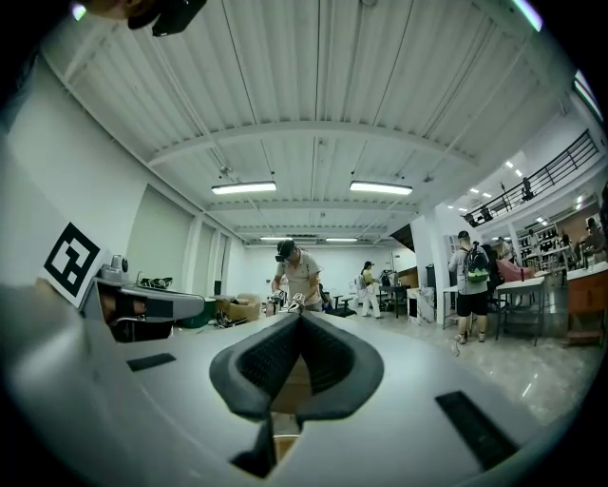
- From the camera's point of view, which is nearer: the person at (298, 277) or the spot at (215, 309)?
- The person at (298, 277).
- From the camera's point of view, which is nearer: the spot at (398, 158) or the spot at (340, 175)?
- The spot at (398, 158).
- From the camera's point of view, which is nearer: the spot at (332, 253) or the spot at (275, 152)?
- The spot at (275, 152).
- From the camera's point of view, which is nearer: the spot at (413, 313) or the spot at (342, 242)?
- The spot at (413, 313).
- What's the 3D distance the person at (298, 277) to the spot at (398, 158) in m?
- 2.33 m.
